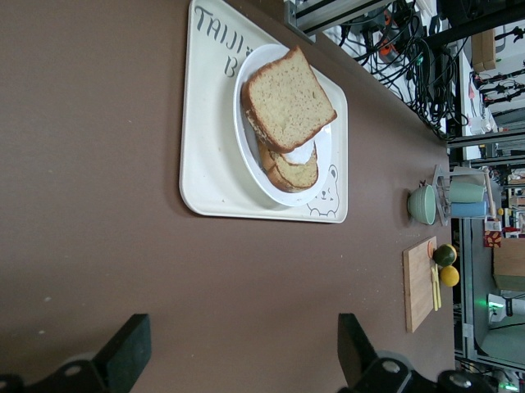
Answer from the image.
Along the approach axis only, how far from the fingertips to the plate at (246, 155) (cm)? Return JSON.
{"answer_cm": 24.4}
